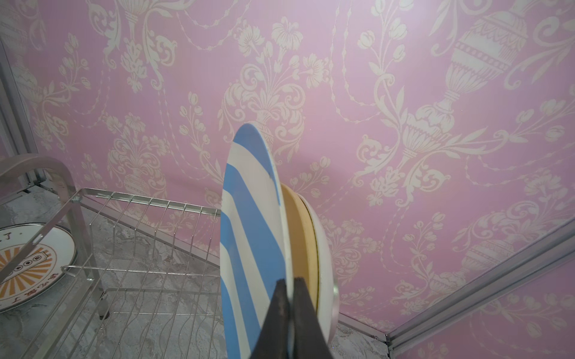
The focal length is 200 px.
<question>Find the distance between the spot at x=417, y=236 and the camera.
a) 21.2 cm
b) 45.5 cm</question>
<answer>b</answer>
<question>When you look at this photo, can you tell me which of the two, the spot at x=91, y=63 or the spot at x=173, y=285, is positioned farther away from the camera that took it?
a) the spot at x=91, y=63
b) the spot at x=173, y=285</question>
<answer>b</answer>
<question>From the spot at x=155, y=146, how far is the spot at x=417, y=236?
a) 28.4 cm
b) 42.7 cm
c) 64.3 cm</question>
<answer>c</answer>
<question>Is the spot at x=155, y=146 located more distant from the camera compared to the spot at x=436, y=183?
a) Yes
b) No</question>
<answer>a</answer>
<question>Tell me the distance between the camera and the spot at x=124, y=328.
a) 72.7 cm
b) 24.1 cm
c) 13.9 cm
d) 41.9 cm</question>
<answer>d</answer>
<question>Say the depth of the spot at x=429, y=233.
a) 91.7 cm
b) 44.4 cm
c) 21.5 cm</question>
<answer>b</answer>
